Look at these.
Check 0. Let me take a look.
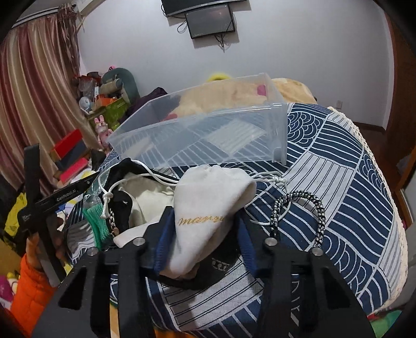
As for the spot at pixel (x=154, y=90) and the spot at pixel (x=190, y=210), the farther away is the spot at pixel (x=154, y=90).
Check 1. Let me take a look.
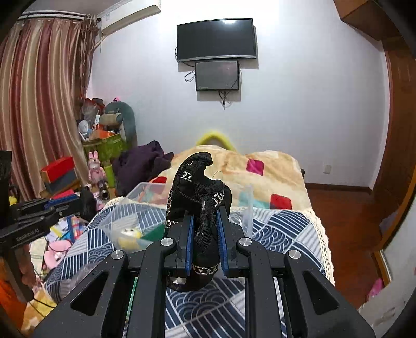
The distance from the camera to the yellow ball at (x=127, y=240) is 0.22 meters.
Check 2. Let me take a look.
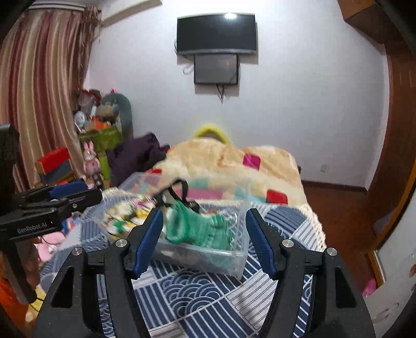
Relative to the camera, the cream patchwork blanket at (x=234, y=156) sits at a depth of 0.76 meters.
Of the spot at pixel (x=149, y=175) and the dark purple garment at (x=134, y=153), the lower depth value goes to the spot at pixel (x=149, y=175).
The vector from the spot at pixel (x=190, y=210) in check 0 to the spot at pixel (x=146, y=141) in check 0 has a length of 0.14 meters.
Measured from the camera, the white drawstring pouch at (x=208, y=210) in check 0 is 0.10 meters away.
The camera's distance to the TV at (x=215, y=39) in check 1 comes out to 1.07 meters.
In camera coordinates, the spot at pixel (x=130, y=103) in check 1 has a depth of 1.61 meters.
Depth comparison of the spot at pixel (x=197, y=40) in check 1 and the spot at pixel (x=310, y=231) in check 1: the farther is the spot at pixel (x=197, y=40) in check 1.
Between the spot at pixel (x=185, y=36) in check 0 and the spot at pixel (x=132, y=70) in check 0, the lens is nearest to the spot at pixel (x=185, y=36) in check 0.
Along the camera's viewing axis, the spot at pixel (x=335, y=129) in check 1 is 1.18 meters out.
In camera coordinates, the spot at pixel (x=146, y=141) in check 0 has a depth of 0.21 meters.
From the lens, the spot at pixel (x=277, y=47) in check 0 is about 0.98 meters away.
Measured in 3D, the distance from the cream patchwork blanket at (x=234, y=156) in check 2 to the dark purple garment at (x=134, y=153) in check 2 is 0.49 meters.
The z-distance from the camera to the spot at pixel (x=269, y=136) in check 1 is 1.43 meters.
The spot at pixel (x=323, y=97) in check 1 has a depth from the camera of 1.10 meters.
